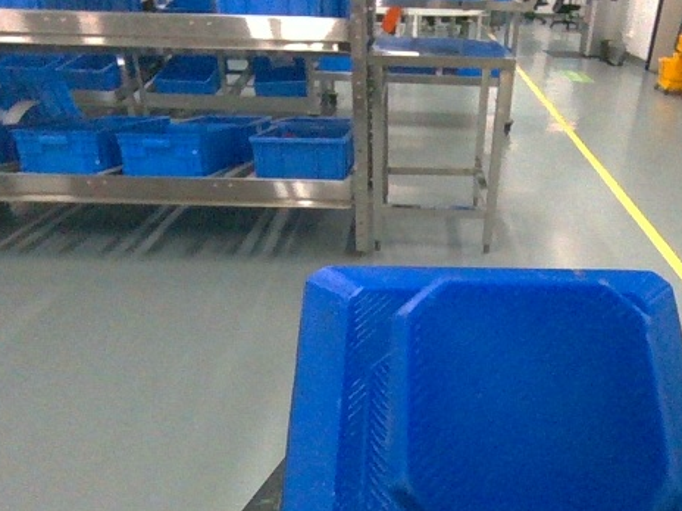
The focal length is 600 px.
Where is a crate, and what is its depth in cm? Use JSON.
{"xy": [281, 153], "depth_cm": 220.4}
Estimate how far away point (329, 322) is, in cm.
6.8
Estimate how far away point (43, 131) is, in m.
2.200
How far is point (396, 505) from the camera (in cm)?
6.1
